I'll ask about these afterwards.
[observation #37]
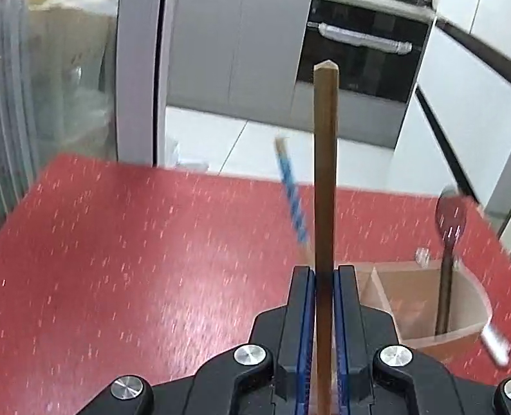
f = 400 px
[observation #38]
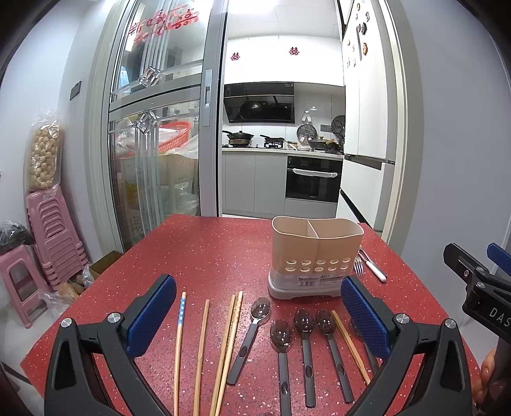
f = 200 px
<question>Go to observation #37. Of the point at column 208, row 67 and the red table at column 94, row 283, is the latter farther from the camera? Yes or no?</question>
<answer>no</answer>
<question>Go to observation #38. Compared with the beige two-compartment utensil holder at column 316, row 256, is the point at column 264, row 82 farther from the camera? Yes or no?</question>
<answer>yes</answer>
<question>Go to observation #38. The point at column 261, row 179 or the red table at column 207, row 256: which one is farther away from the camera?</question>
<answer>the point at column 261, row 179</answer>
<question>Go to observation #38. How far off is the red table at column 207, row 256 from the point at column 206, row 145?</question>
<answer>37.8 centimeters</answer>
